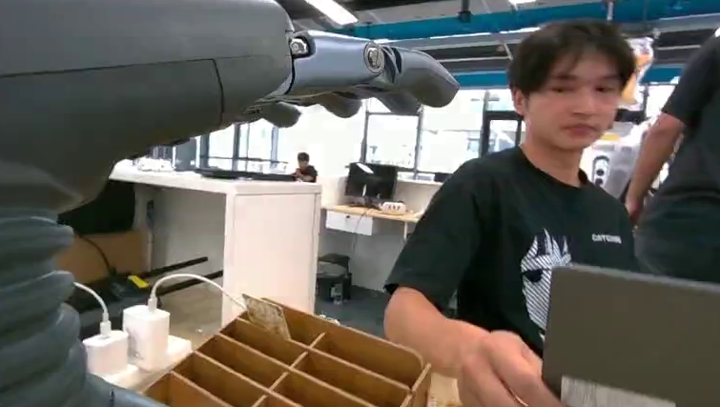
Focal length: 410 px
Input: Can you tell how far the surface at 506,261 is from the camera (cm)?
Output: About 66.0 centimetres.
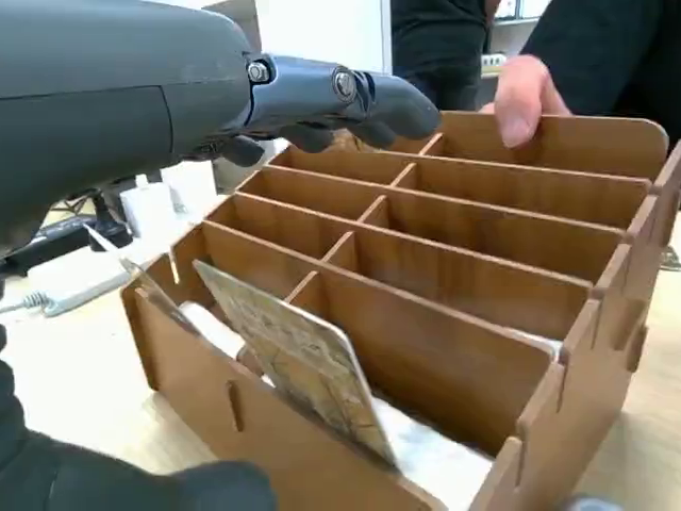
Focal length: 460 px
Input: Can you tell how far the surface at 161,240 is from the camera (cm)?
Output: About 42.7 centimetres.
